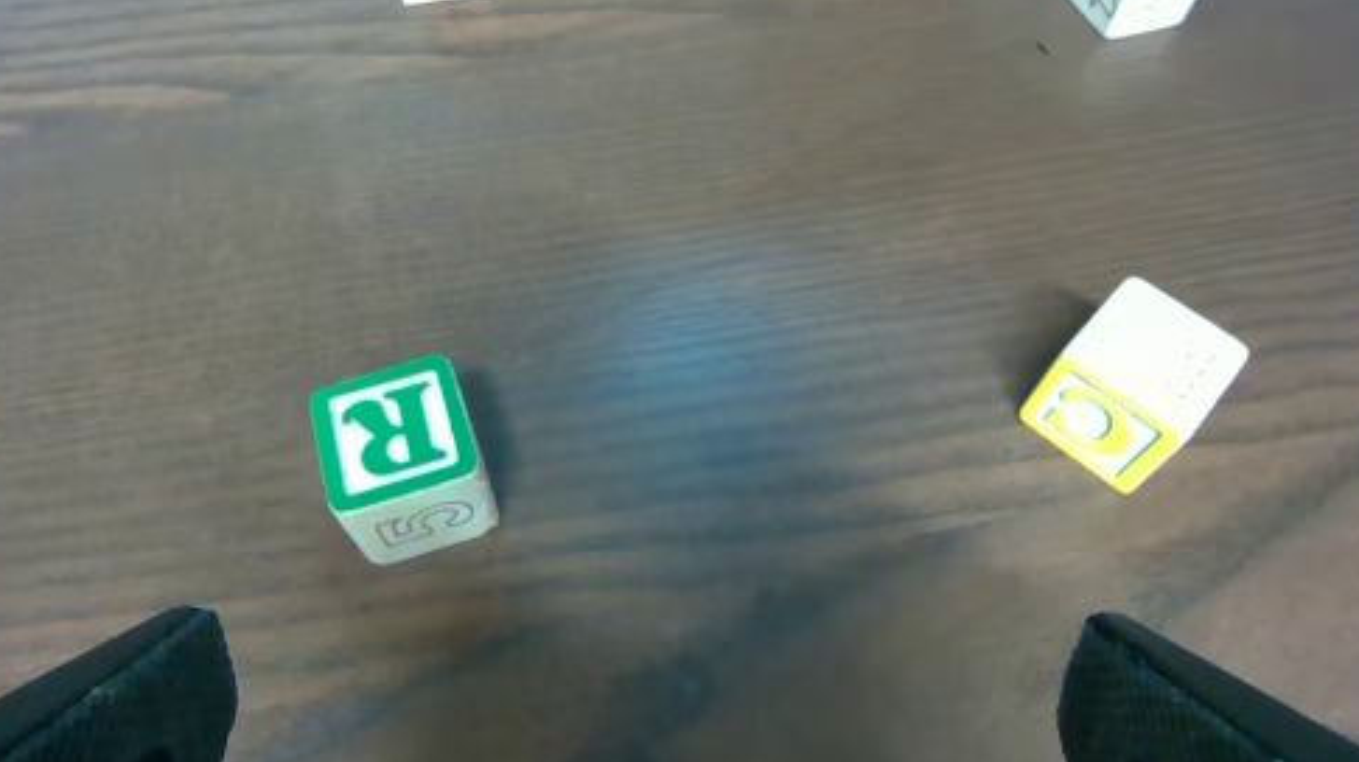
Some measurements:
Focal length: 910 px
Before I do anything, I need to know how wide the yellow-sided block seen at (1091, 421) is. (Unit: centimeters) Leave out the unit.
2.9
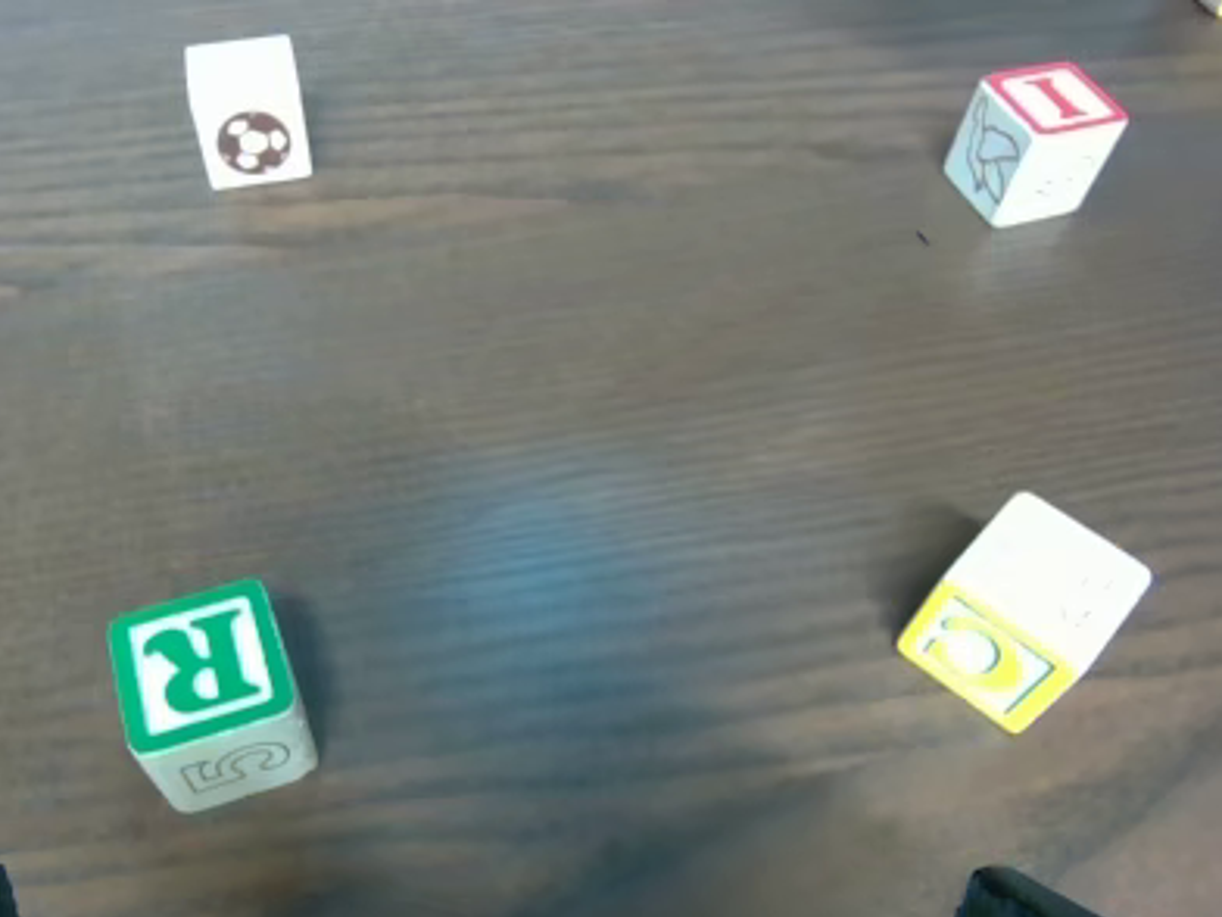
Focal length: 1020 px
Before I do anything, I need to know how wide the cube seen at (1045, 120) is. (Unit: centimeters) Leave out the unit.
4.1
